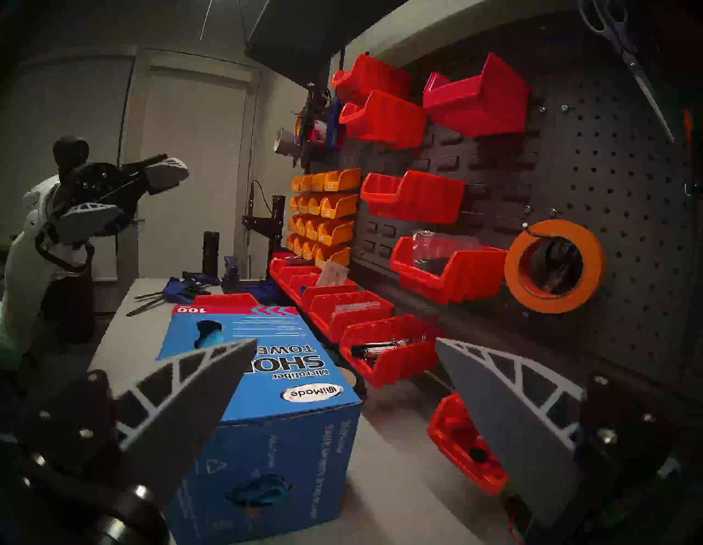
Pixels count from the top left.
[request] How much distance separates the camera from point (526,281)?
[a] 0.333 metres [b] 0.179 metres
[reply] a
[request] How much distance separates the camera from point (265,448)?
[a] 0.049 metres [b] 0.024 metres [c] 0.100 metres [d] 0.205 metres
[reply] d
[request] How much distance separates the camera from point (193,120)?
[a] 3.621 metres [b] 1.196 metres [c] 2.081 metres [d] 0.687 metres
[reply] c
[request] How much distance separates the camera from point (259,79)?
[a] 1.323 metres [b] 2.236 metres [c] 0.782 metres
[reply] b
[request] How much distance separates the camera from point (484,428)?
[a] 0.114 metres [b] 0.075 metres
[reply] b
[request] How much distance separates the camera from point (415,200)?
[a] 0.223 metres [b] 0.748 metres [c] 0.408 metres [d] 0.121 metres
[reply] c
